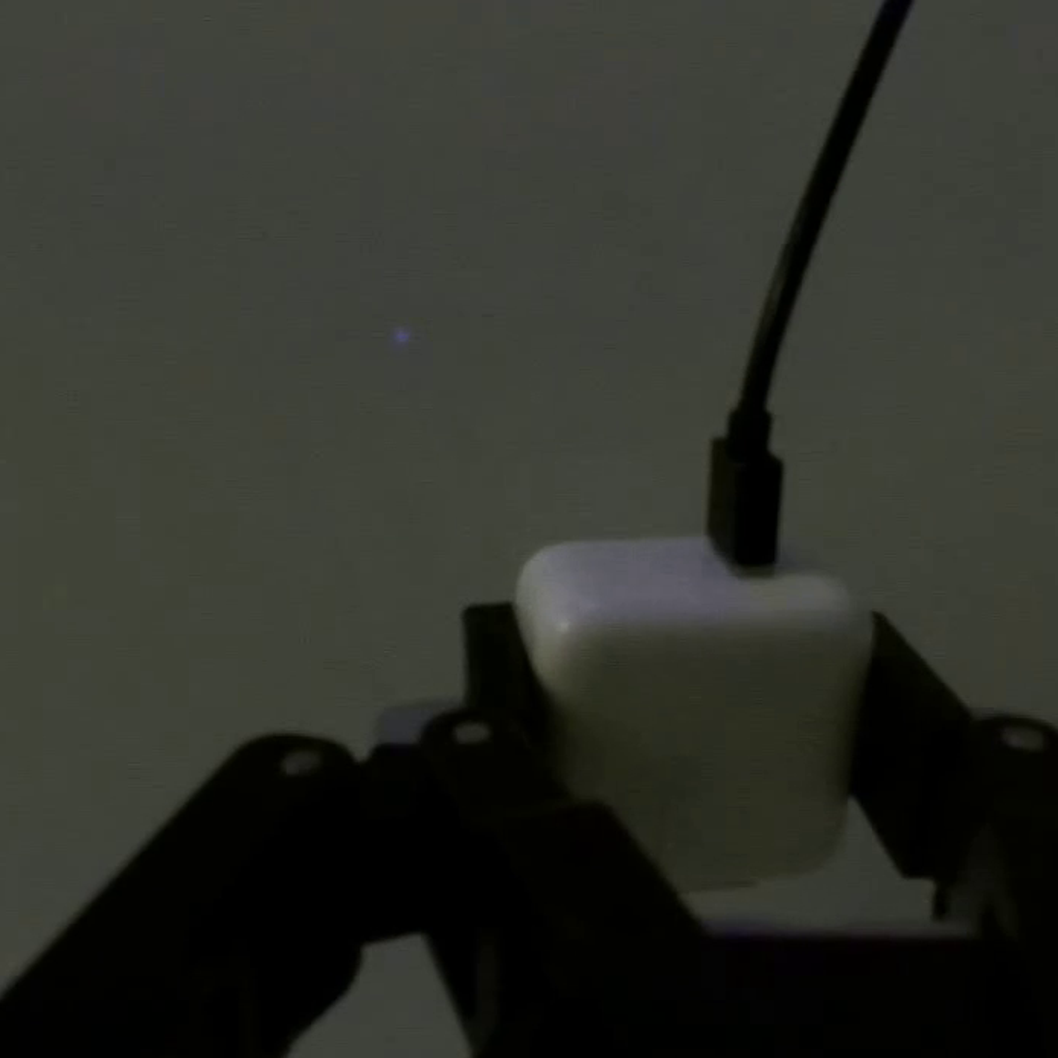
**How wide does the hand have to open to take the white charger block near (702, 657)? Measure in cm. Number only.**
4

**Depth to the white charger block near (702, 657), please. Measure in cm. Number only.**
15

